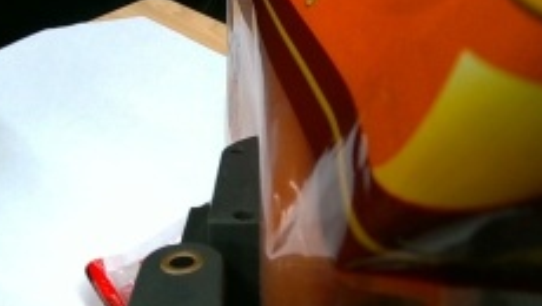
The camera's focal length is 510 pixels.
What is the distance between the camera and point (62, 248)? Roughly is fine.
0.39 m.
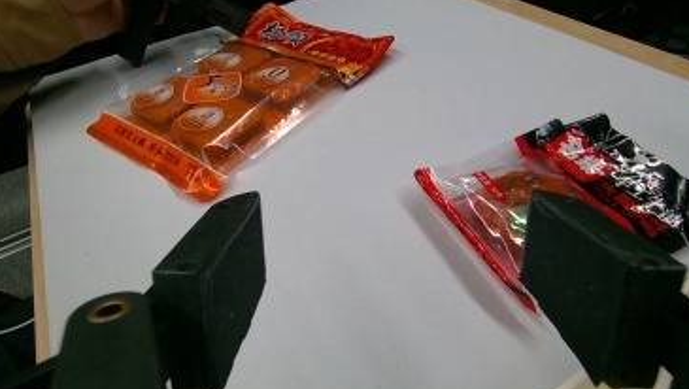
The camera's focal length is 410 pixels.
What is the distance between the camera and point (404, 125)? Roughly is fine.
0.34 m.
